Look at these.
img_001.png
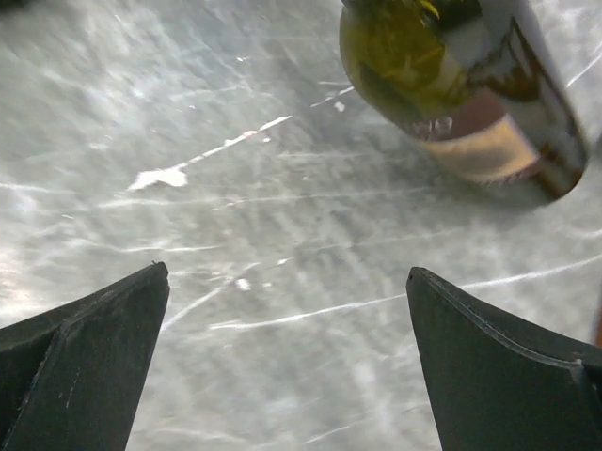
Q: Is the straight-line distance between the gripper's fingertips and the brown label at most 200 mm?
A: Yes.
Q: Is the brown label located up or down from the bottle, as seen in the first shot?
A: Down.
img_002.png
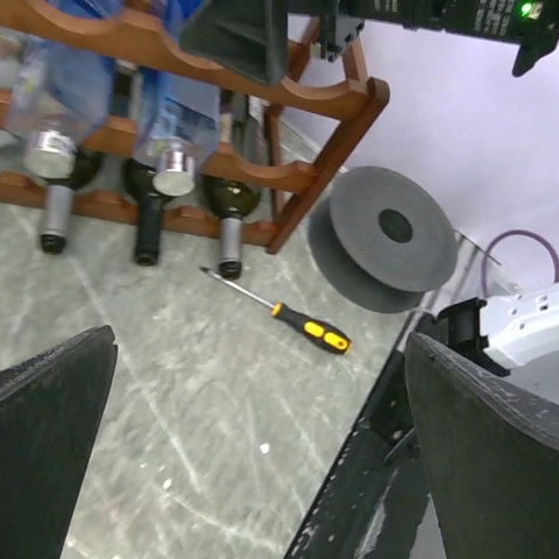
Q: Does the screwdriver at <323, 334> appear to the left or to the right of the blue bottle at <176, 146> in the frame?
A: Right.
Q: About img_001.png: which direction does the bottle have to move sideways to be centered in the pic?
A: Left.
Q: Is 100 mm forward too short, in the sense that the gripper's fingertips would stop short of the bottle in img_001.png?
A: No.
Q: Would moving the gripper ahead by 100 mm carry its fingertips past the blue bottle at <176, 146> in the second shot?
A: No.
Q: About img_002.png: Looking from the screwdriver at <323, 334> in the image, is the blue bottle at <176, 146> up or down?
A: Up.
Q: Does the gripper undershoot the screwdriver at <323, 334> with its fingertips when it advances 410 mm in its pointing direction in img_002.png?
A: No.
